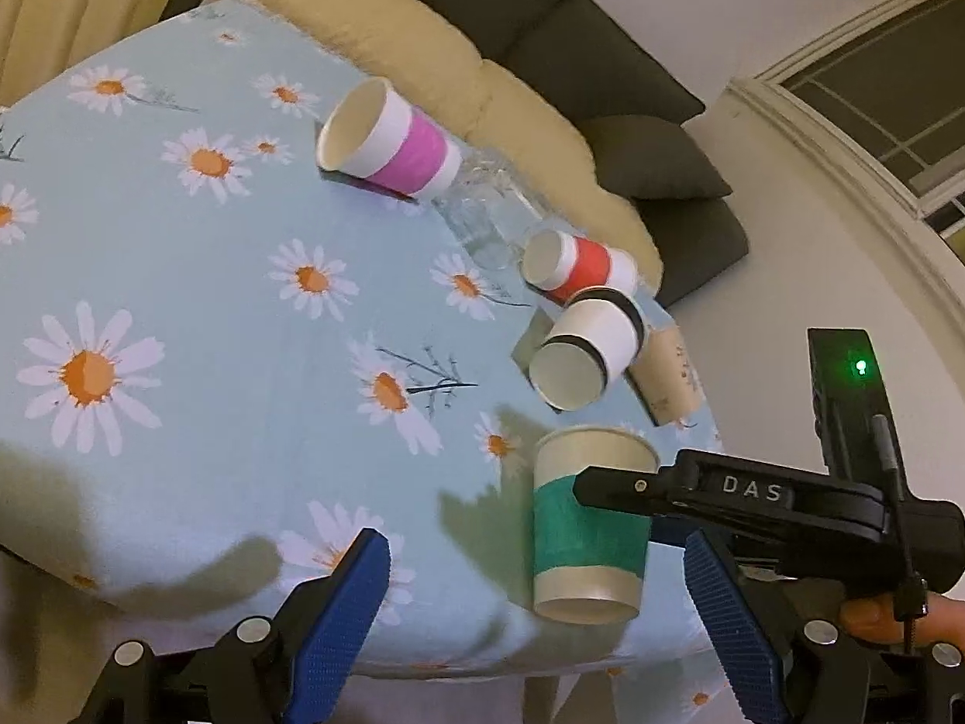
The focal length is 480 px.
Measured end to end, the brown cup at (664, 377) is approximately 9 cm.
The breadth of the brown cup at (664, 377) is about 6 cm.
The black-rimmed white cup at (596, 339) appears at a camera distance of 32 cm.
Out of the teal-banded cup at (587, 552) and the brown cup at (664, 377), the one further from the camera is the brown cup.
